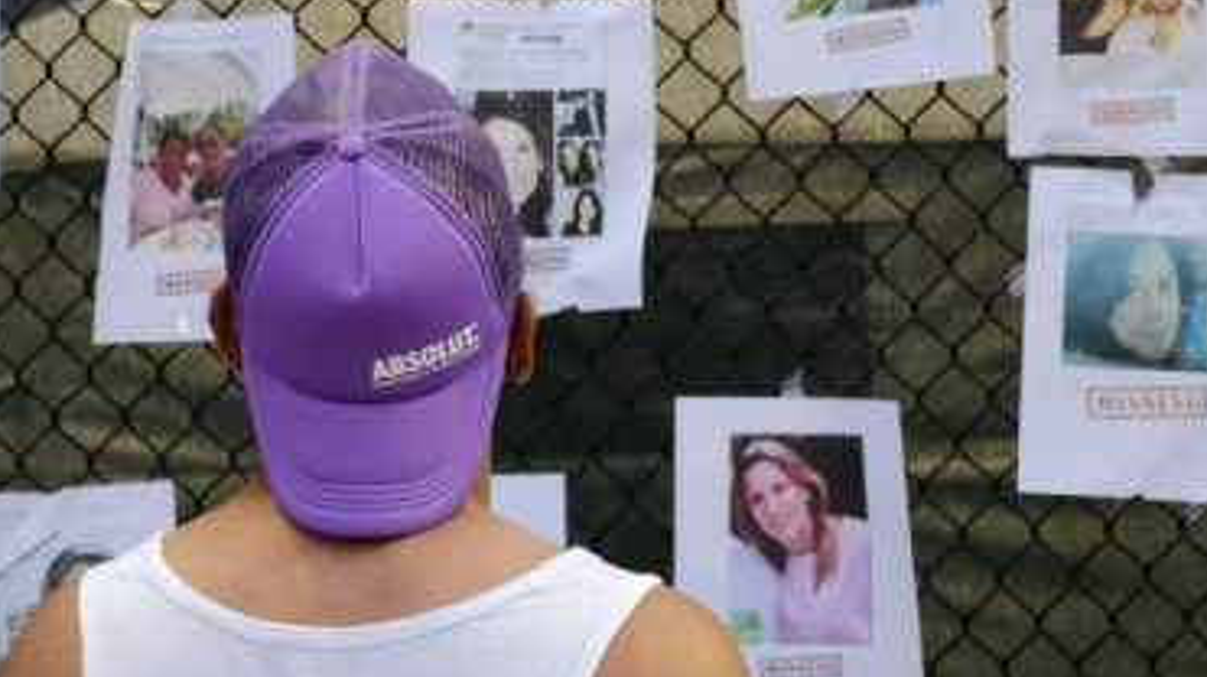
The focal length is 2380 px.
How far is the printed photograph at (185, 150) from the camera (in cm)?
241.6
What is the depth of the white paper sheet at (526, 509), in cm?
244.1
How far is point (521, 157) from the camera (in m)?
2.393
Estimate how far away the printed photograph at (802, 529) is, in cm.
240.2
